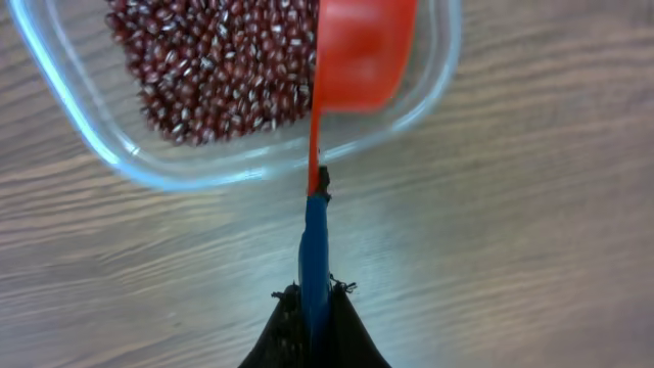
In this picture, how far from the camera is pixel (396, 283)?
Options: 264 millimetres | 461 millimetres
264 millimetres
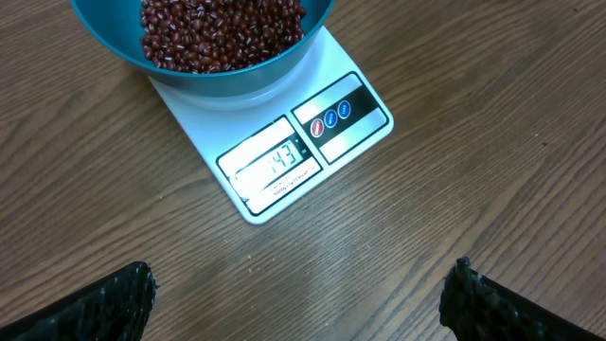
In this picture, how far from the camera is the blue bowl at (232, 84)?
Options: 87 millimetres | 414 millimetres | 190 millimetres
190 millimetres
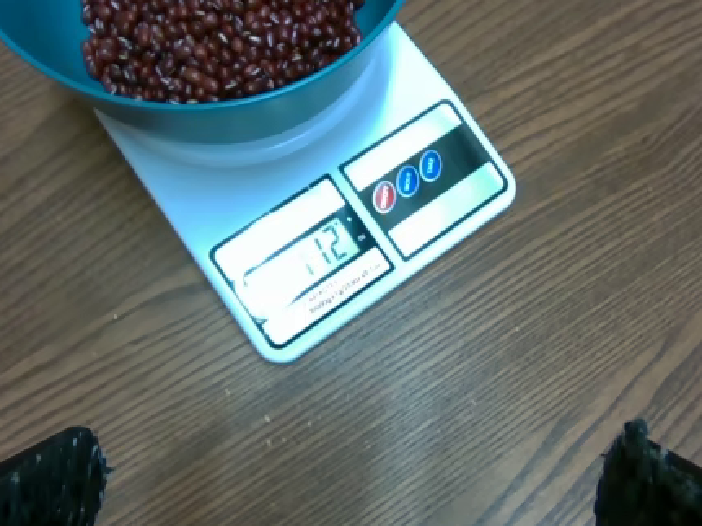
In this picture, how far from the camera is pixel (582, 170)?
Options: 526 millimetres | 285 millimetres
285 millimetres
